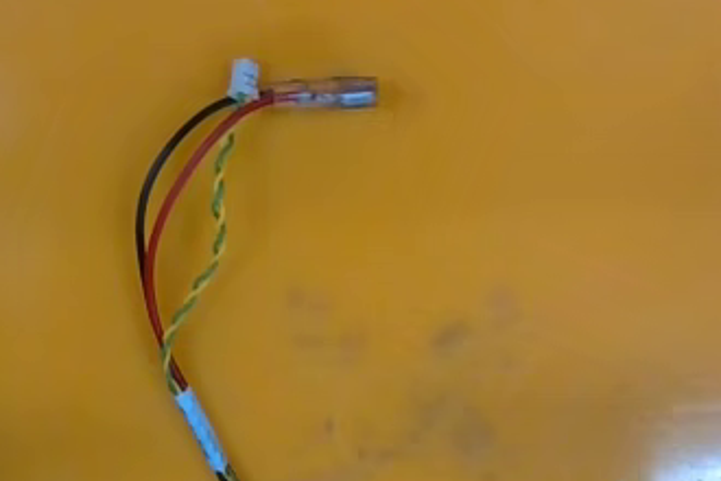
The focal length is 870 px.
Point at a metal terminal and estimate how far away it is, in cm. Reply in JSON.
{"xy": [346, 90], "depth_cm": 18.7}
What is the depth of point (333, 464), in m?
0.222
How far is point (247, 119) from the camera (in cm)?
19.2
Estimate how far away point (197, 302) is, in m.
0.206
